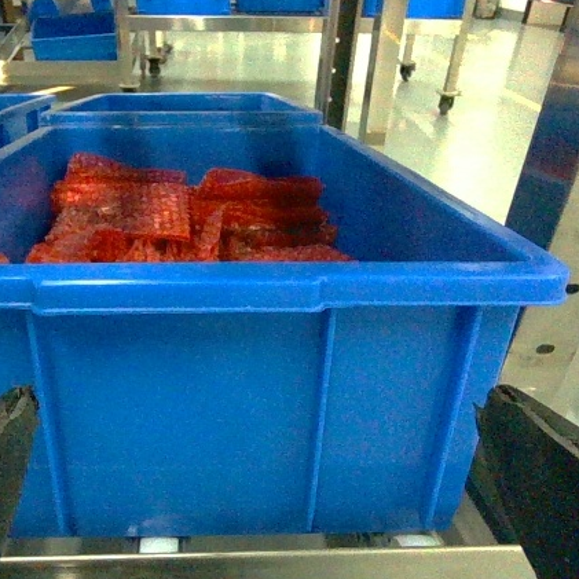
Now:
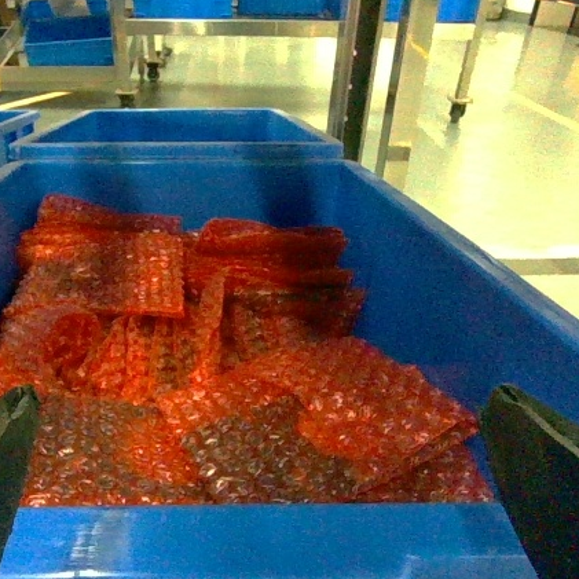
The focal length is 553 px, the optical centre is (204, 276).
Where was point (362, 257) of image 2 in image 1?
[335, 200]
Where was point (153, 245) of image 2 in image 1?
[163, 190]
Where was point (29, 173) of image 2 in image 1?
[58, 137]
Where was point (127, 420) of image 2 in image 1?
hidden
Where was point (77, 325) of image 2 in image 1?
[107, 241]
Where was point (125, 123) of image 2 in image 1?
[134, 103]
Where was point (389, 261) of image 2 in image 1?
[354, 197]
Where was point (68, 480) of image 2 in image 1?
hidden
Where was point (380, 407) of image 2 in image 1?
hidden
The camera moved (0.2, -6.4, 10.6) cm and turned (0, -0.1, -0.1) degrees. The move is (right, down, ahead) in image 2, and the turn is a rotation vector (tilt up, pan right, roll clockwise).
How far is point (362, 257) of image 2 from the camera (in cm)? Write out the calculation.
In image 1: (335, 200)
Lens distortion: small
Without the rotation = (335, 200) rotated by (0, 0.1, 0.1) degrees = (336, 200)
Shift in y = 200 - 257 = -57 px
Pixels from centre = 200 - 276 = -76 px
Depth = (focal length * move down - pixels from centre * move ahead) / shift = (553 * (-6.4) - (-76) * 10.6) / (-57) = (-3539.2 - (-805.6)) / (-57) = -2733.6 / (-57) = 48.0 cm
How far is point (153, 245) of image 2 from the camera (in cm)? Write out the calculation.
In image 1: (163, 190)
Lens distortion: small
Without the rotation = (163, 190) rotated by (0, 0.1, 0.1) degrees = (164, 190)
Shift in y = 190 - 245 = -55 px
Pixels from centre = 190 - 276 = -86 px
Depth = (focal length * move down - pixels from centre * move ahead) / shift = (553 * (-6.4) - (-86) * 10.6) / (-55) = (-3539.2 - (-911.6)) / (-55) = -2627.6 / (-55) = 47.8 cm
